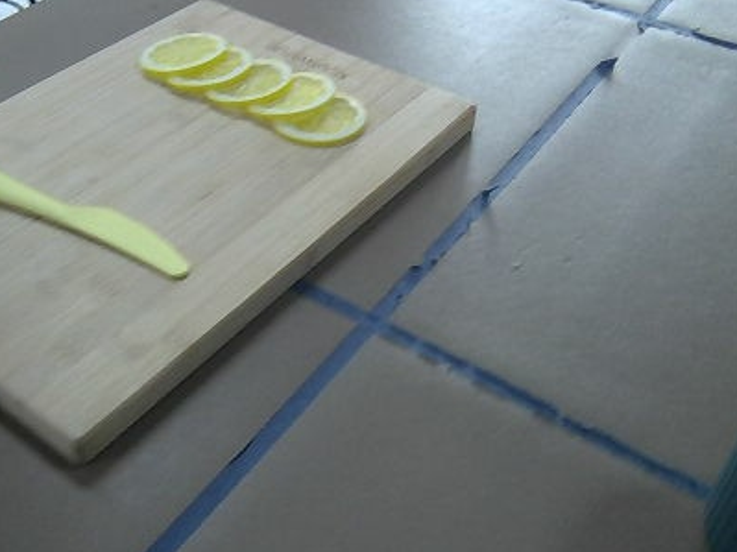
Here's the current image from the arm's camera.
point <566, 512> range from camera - 36 cm.
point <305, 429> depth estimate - 38 cm.
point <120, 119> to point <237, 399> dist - 22 cm.
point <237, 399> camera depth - 39 cm.
